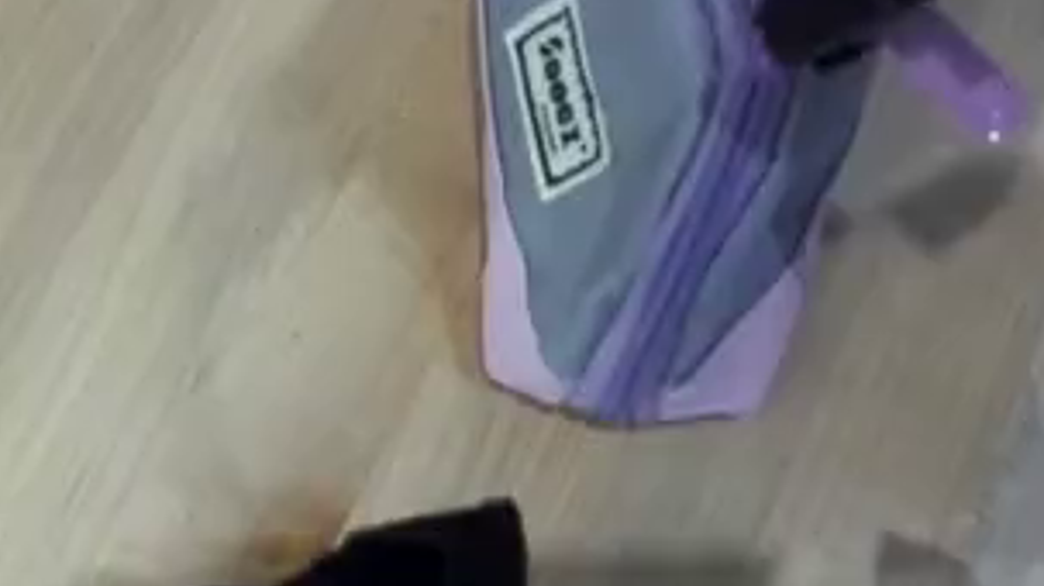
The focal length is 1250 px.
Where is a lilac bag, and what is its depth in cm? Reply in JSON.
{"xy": [663, 143], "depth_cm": 23.8}
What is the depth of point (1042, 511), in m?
0.313
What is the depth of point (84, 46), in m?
0.317
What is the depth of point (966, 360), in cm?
31.9
